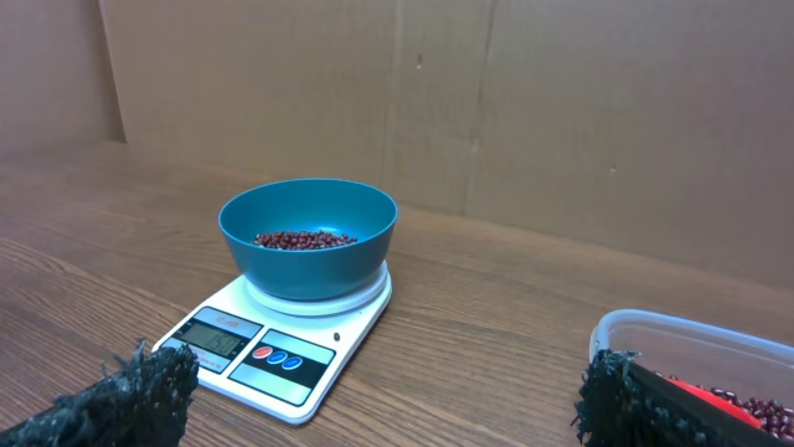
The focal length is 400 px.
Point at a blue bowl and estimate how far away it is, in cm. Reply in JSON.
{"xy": [331, 205], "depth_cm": 46.6}
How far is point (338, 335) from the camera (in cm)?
34.4
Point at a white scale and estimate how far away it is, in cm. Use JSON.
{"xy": [274, 345], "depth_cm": 33.4}
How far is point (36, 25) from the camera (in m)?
0.781
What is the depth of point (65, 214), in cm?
58.5
